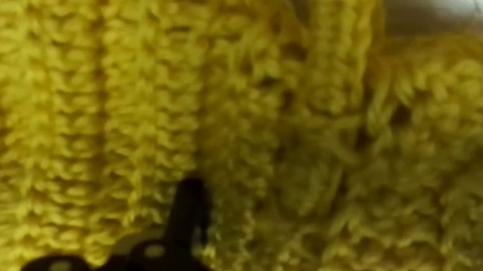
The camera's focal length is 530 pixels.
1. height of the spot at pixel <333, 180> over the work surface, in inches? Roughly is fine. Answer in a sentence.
Its height is 1 in.
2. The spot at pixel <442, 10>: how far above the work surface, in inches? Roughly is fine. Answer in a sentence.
Its height is 0 in.
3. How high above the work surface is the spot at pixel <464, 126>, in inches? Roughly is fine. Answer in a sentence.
It's 1 in up.
